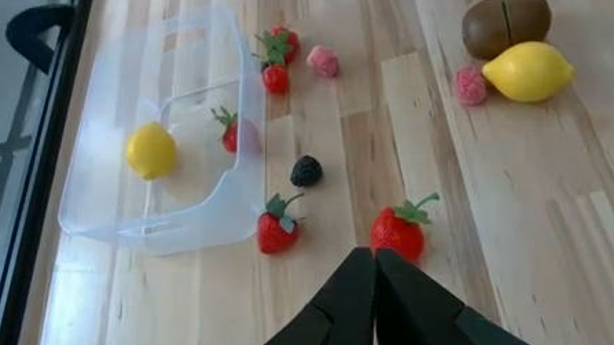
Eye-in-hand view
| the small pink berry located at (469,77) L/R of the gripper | right |
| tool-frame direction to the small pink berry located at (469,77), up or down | up |
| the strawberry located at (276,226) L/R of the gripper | left |
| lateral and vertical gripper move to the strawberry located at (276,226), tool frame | 5.9 cm left / 8.2 cm down |
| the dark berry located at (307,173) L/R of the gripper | left |
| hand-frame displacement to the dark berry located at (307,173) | 3.7 cm left / 4.9 cm down / 23.8 cm forward |
